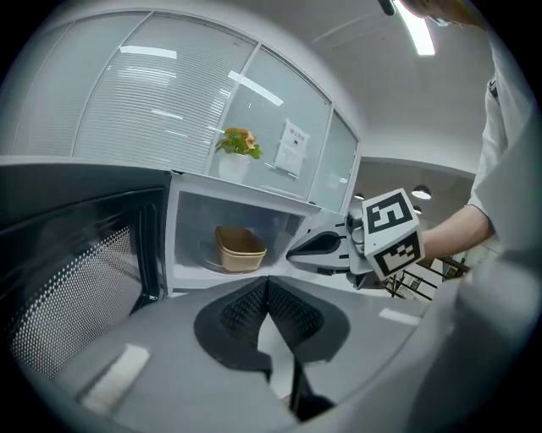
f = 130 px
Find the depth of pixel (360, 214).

0.156 m.

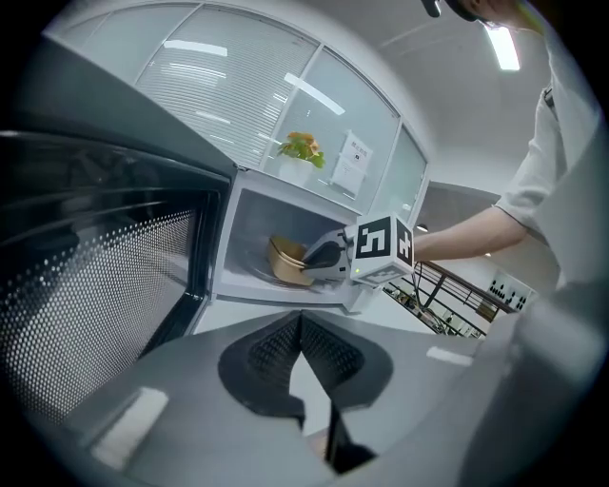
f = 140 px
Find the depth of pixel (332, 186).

1.127 m.

